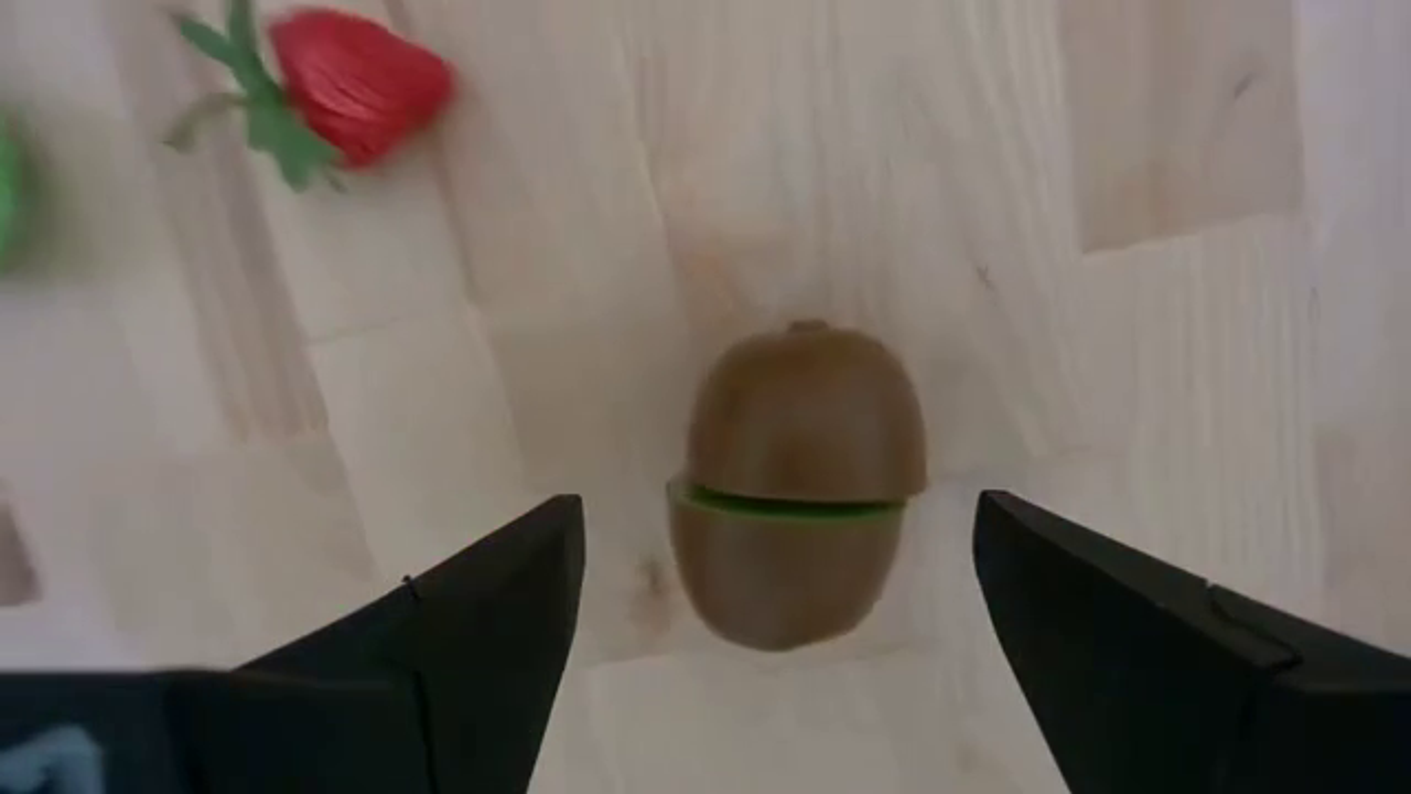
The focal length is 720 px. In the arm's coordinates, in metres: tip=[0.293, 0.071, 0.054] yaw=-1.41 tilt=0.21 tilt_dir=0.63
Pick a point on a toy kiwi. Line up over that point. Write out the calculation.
Toy kiwi: pixel (794, 512)
Where the gripper would land: (777, 474)
Offset right in the image ≈ 0.004 m
Offset up in the image ≈ -0.008 m
Image right, in the arm's axes = (cos(yaw), sin(yaw)) = (cos(-1.41), sin(-1.41)) = (0.160, -0.987)
Image up, in the arm's axes = (-sin(yaw), cos(yaw)) = (0.987, 0.160)
Move = offset right × image right + offset up × image up = 0.004 × (0.160, -0.987) + (-0.008) × (0.987, 0.160) = (-0.007, -0.005) m
Goal = tip + move = (0.293, 0.071) + (-0.007, -0.005) = (0.286, 0.066) m
Length of the move = √((-0.007)² + (-0.005)²) = 0.009 m
Lined up before moving (within 0.02 m)? 0.009 < 0.02, so yes
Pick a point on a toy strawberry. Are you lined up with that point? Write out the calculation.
Toy strawberry: pixel (342, 87)
Where the gripper would land: (777, 474)
Offset right in the image ≈ -0.085 m
Offset up in the image ≈ 0.074 m
Image right, in the arm's axes = (cos(yaw), sin(yaw)) = (cos(-1.41), sin(-1.41)) = (0.160, -0.987)
Image up, in the arm's axes = (-sin(yaw), cos(yaw)) = (0.987, 0.160)
Move = offset right × image right + offset up × image up = -0.085 × (0.160, -0.987) + 0.074 × (0.987, 0.160) = (0.059, 0.096) m
Goal = tip + move = (0.293, 0.071) + (0.059, 0.096) = (0.352, 0.167) m
Length of the move = √(0.059² + 0.096²) = 0.113 m
Lined up (within 0.02 m)? 0.113 ≥ 0.02, so no
